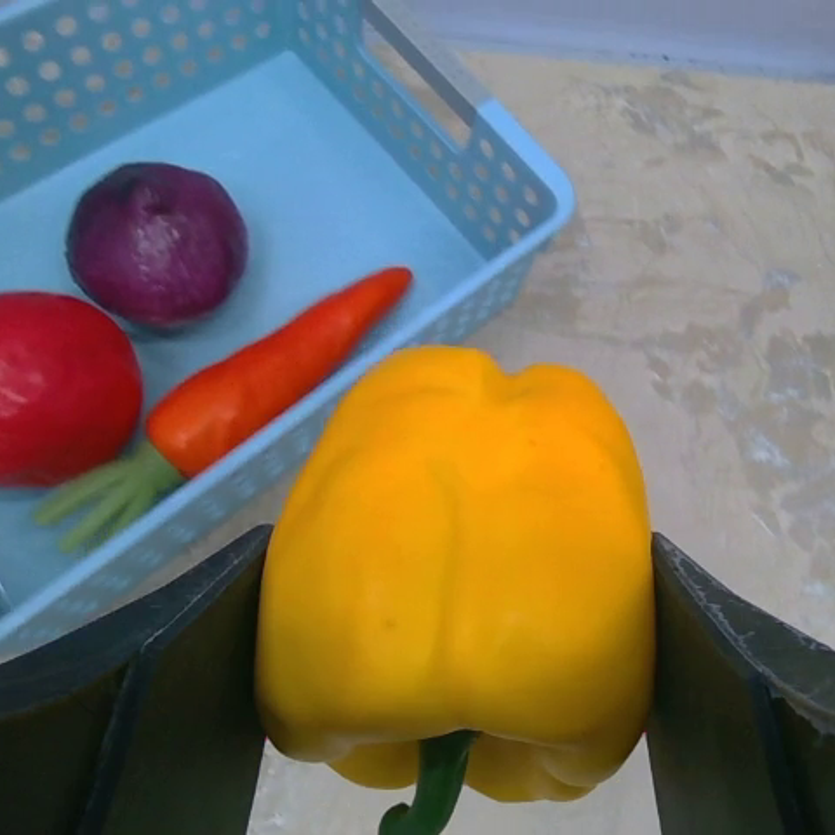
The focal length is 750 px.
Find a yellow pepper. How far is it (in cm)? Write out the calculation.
Position in the image: (458, 557)
Opposite edges: (261, 590), (653, 590)
Size in pixels = 653 - 261 = 392 px
Physical size: about 6.1 cm
Depth = focal length * physical size / size in pixels = 750 * 6.1 / 392 = 11.7 cm
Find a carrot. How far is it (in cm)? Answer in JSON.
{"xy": [273, 369], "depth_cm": 31.3}
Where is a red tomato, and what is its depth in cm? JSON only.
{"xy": [18, 385], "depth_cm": 26.4}
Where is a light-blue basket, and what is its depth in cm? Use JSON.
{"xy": [517, 162], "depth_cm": 32.0}
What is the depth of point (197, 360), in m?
0.348
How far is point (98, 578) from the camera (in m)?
0.255
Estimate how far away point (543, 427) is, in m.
0.128
